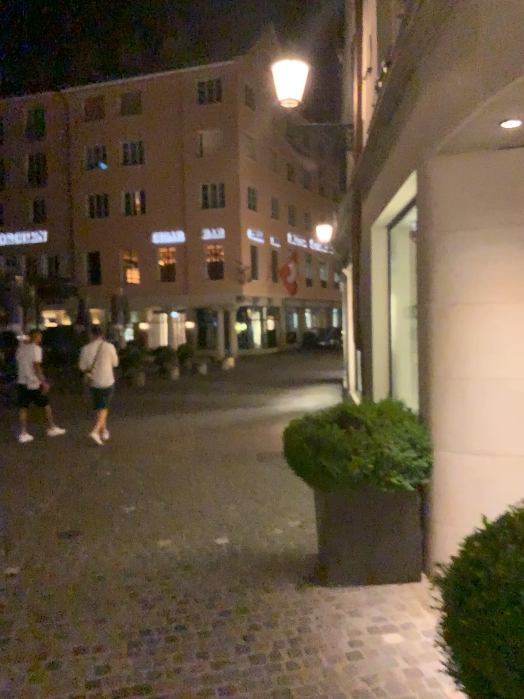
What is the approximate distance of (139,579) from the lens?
3934mm

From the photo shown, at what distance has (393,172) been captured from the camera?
4496mm

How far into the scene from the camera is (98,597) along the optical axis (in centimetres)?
368

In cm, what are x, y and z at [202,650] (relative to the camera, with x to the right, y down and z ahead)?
(-30, 159, 304)

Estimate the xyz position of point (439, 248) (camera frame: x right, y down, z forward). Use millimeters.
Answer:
(1099, -574, 3623)

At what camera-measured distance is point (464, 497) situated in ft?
12.0

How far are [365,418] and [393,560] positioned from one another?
912 millimetres

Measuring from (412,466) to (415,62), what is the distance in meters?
2.51

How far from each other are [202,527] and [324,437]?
1744mm

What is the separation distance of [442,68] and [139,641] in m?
3.47

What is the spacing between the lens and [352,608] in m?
3.36

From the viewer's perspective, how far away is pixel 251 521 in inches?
195

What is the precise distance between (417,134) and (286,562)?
2948 mm

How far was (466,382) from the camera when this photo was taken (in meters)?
3.62

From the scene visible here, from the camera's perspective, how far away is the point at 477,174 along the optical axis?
3.54 m

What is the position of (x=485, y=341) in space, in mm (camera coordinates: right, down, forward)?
(1361, -3, 3562)

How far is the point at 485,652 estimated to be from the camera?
1.34m

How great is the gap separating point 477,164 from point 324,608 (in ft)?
9.08
